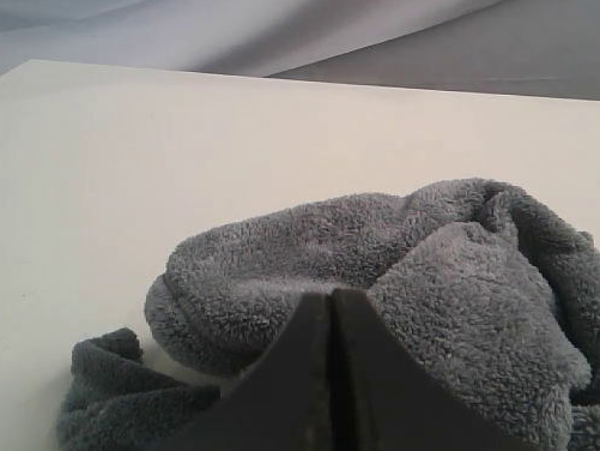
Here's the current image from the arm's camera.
depth from camera for the towel at pixel (424, 287)
I need it in centimetres.
about 24.3 cm
Is pixel (79, 50) or is pixel (268, 192) the farther one from the camera?
pixel (79, 50)
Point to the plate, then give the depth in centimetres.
I don't see the plate anywhere in the frame.
Of pixel (381, 32) and pixel (284, 227), which has the smaller depth?
pixel (284, 227)
